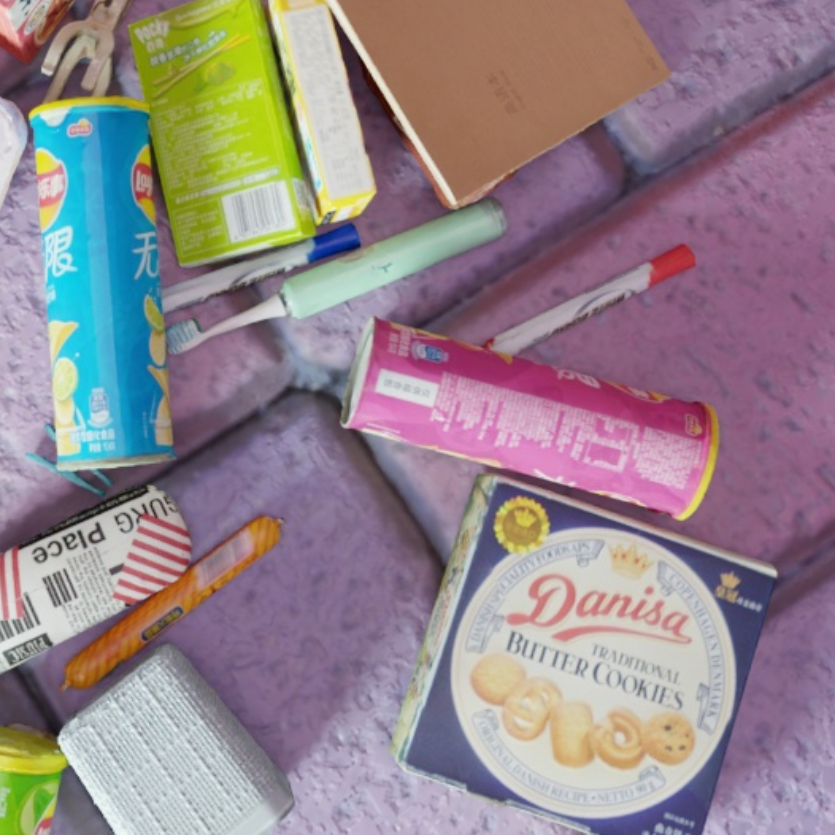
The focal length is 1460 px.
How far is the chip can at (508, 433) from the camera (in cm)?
86.7
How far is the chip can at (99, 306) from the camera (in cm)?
85.0
